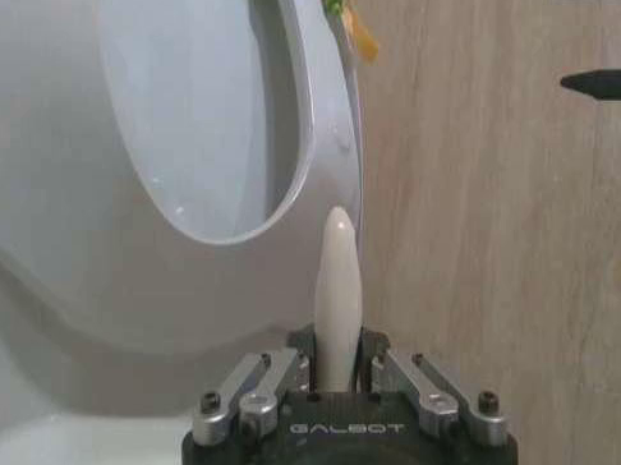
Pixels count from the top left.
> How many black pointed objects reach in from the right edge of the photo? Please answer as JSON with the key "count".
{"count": 1}
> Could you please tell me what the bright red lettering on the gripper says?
The lettering on the gripper is pale grey rather than bright red, and it says GALBOT.
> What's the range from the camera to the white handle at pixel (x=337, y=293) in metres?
0.181
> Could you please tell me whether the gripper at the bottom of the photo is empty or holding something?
Holding something
